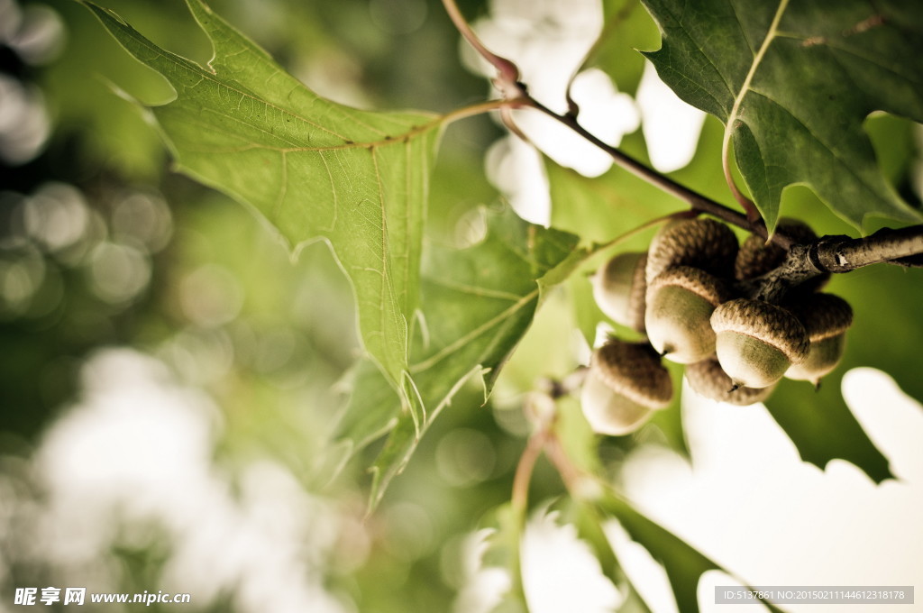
Query: Let me know the depth of the brown acorn cap at <763, 324>. Roughly is fine. Answer in a sentence.
Result: The camera is 11 centimeters from the brown acorn cap at <763, 324>.
Query: Verify: width of the acorn cluster > 1.7 centimeters? Yes or no?
Result: yes
Query: Am I right that the acorn at <757, 342> is wider than 3 centimeters? Yes or no?
Result: no
Query: how far between the thin stem at <664, 180> and the acorn at <757, 342>
Roughly is fine. Answer in a sentence.
Result: That's roughly 4 centimeters.
